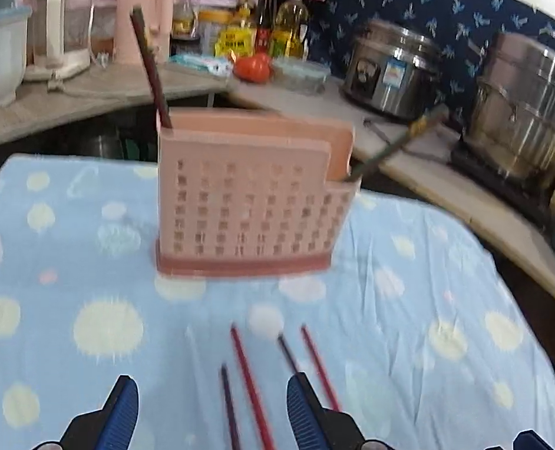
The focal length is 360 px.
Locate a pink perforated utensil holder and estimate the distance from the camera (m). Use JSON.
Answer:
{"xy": [246, 199], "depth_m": 0.313}

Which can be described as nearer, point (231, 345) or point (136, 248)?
point (231, 345)

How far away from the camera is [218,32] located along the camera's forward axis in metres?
0.97

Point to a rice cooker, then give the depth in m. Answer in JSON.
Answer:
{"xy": [393, 63], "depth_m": 0.852}

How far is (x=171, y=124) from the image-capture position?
0.30 m

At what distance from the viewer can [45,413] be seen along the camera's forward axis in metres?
0.19

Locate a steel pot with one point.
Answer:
(529, 110)

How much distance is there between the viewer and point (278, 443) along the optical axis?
22.7 centimetres

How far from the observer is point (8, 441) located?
164 mm

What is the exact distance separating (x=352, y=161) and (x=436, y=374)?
480 mm

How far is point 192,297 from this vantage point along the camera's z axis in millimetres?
322

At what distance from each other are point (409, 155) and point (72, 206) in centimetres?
65.1

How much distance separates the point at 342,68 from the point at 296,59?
0.35 meters

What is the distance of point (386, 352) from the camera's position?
322 millimetres

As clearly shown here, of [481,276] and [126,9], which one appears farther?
[126,9]

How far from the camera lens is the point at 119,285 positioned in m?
0.31

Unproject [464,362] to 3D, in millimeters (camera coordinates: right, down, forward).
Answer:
(205, 132, 329)

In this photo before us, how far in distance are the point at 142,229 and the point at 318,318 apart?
21.3cm

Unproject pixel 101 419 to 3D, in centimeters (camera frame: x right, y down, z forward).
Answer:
(-4.6, 5.1, 7.8)

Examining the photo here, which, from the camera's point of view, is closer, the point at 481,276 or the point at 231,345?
the point at 231,345

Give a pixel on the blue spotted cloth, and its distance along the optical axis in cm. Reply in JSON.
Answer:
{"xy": [34, 352], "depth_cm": 22.9}
